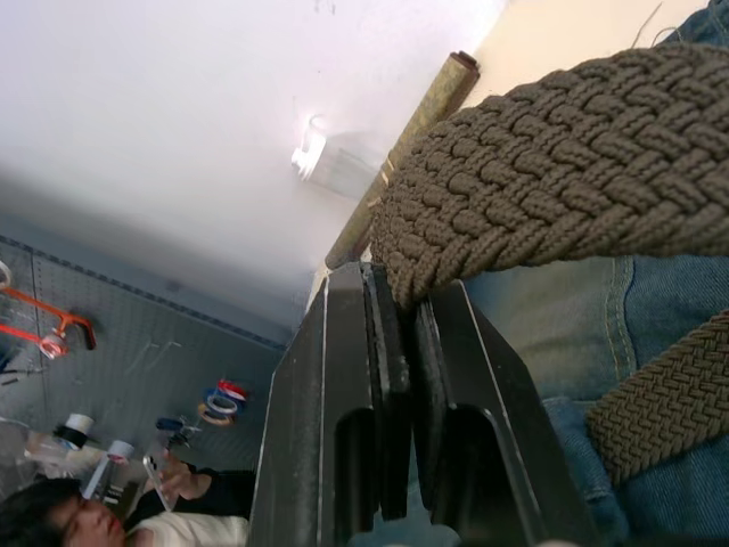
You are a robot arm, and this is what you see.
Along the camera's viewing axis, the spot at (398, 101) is 65.6 centimeters out.
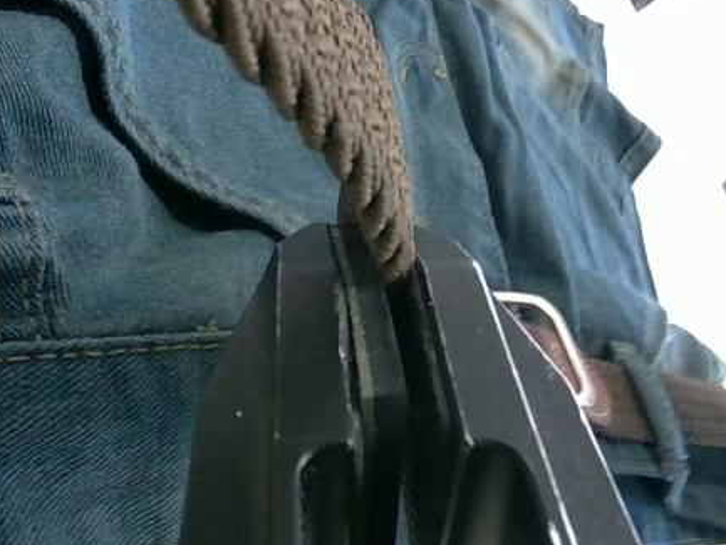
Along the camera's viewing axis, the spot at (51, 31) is 14.1 centimeters out.
